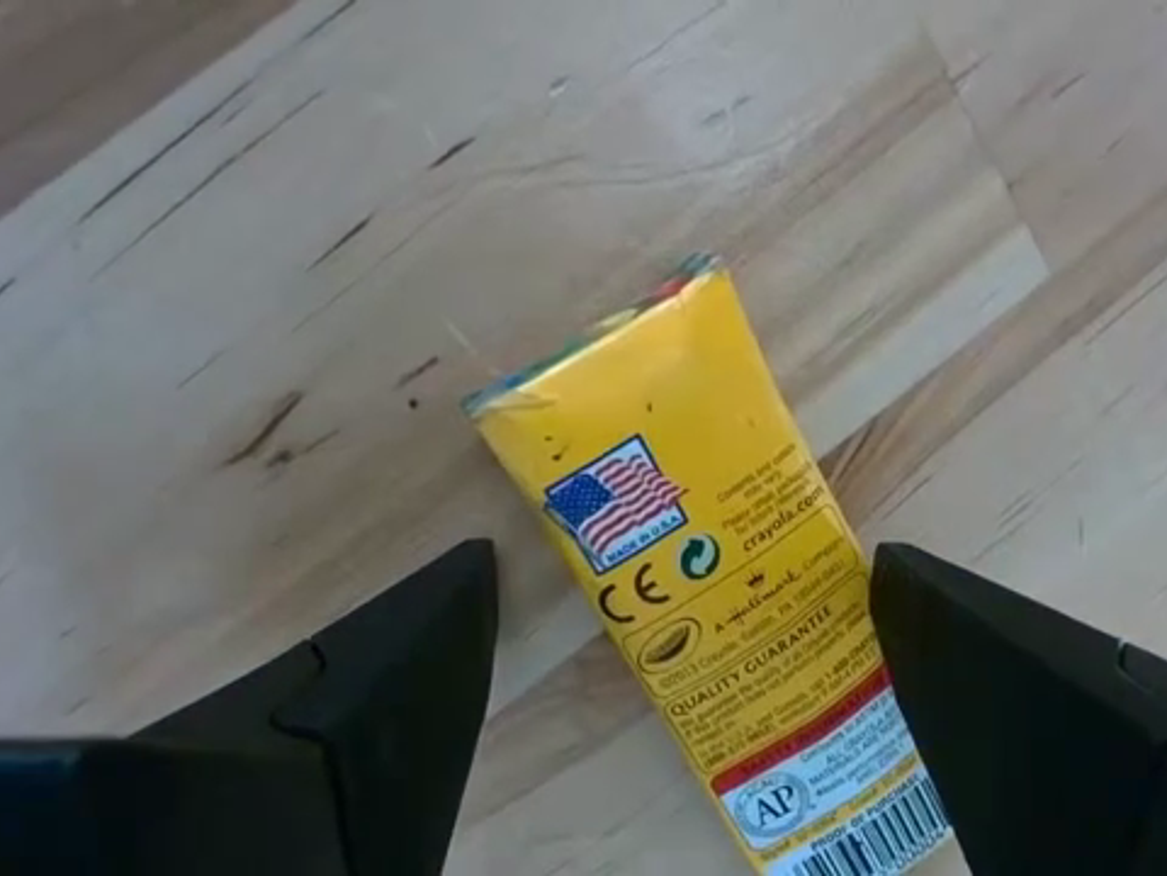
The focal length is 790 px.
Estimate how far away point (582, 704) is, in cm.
10.9
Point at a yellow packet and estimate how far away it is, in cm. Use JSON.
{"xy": [730, 607], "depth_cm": 9.5}
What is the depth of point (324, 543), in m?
0.098
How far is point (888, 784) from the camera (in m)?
0.105
